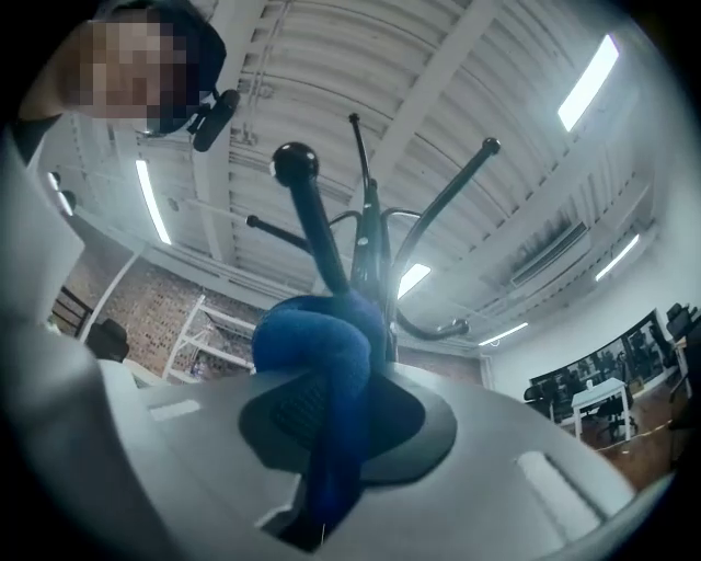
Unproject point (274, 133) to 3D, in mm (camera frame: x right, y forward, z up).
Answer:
(-724, 1159, 1336)

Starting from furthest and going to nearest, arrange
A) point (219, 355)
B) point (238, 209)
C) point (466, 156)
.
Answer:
1. point (238, 209)
2. point (219, 355)
3. point (466, 156)

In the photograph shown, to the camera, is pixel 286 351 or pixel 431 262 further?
pixel 431 262

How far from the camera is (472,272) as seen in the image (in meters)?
1.86

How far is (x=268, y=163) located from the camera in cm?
138.8

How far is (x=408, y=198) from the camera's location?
61.79 inches

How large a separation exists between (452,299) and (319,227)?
3307 mm

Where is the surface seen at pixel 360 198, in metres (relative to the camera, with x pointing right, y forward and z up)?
(0.077, 1.480, 0.744)

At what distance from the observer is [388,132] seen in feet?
3.40

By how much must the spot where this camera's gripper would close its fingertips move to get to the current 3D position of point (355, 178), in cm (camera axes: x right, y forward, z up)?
(3.3, 136.5, 102.1)

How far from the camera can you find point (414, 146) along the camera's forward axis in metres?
1.18

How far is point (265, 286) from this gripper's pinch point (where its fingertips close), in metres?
2.68

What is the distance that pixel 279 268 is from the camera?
2654mm

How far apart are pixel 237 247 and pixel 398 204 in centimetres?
245.3

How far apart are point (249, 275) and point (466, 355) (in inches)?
215.34

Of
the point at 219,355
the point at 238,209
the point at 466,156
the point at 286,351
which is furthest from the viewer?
the point at 238,209

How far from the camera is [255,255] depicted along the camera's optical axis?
2.46 metres

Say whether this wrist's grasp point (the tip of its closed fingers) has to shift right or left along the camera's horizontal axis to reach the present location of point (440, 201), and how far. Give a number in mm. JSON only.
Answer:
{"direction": "right", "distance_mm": 97}

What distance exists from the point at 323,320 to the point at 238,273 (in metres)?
2.71

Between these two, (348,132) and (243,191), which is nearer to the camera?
(348,132)

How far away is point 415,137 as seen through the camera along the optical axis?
1121mm

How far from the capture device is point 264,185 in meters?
1.57

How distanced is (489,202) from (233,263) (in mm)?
3712

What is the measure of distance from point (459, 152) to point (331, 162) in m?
1.19

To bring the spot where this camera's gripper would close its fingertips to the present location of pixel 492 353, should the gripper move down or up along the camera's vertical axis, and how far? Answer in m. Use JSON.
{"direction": "down", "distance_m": 2.005}

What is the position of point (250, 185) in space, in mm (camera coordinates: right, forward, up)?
(-1160, 1566, 1042)

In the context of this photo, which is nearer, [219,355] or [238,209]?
[219,355]
